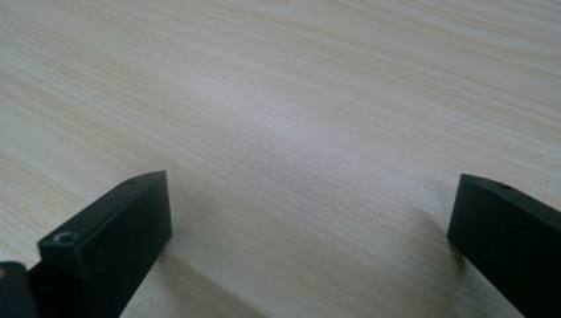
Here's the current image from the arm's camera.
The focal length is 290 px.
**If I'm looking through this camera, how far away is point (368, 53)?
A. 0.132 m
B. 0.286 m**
A

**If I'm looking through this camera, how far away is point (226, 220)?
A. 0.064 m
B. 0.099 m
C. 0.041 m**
B

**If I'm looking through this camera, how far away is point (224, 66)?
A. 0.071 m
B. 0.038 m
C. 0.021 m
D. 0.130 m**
D

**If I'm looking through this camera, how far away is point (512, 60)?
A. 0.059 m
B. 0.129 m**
B

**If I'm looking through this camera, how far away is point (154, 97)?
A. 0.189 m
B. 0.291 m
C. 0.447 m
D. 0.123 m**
D

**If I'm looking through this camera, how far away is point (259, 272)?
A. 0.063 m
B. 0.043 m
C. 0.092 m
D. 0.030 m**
C

